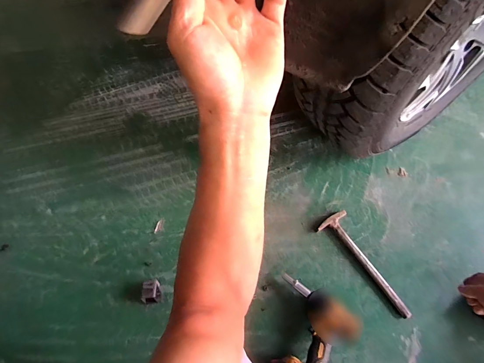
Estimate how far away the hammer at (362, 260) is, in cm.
76.4
